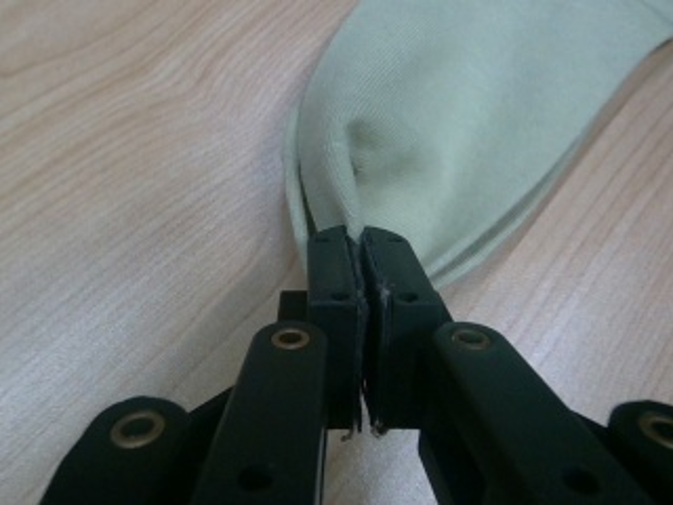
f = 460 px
depth of the spot at pixel <287, 30> (cm):
15.1
the sock seen at <455, 108> depth value (cm):
13.2
the spot at pixel <385, 304> depth (cm):
7.8
distance from camera to the spot at pixel <594, 306> (cm):
13.3
3D distance between the sock seen at <455, 108> and the spot at pixel <669, 175> (cm):
7.7
the spot at pixel <669, 175> camera range (cm):
15.1
deeper of the spot at pixel <11, 236> and the spot at pixel <162, 45>:
spot at pixel <162, 45>
